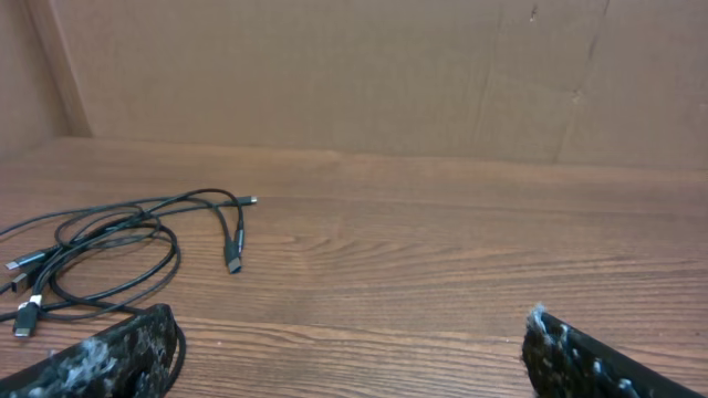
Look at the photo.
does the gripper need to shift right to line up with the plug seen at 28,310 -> no
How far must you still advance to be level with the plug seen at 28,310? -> 14.6 centimetres
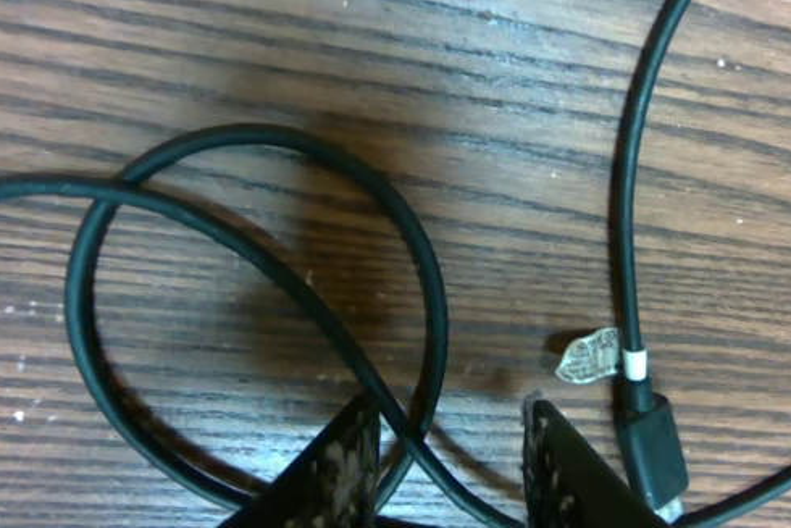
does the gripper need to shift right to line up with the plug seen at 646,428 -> yes
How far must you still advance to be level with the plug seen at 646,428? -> 0.6 centimetres
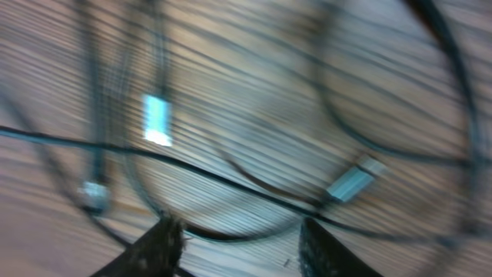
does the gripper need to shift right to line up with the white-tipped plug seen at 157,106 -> no
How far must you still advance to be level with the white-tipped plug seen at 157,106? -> 6.2 centimetres
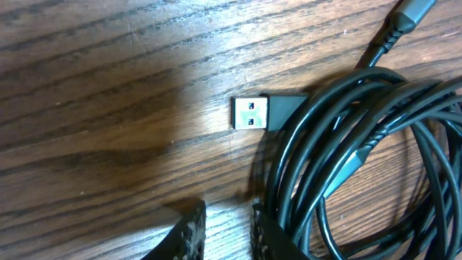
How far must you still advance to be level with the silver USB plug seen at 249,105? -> 1.4 centimetres
